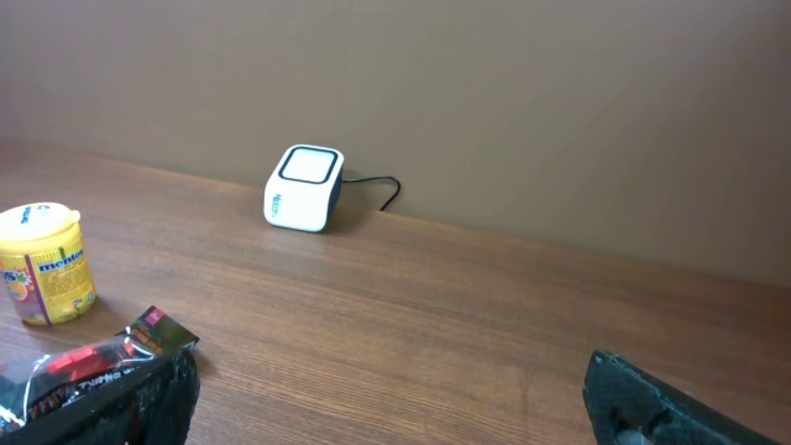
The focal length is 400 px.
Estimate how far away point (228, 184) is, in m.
0.672
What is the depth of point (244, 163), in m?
0.685
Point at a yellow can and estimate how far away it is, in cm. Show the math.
Position in the image: (45, 270)
Endpoints: (32, 205), (55, 322)
Size in the image = √((55 - 32)² + (322 - 205)²) = 119 px
Actual size ≈ 10.2 cm
Depth = focal length · actual size / size in the image = 400 · 10.2 / 119 = 34.3 cm
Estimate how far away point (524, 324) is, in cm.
42.6
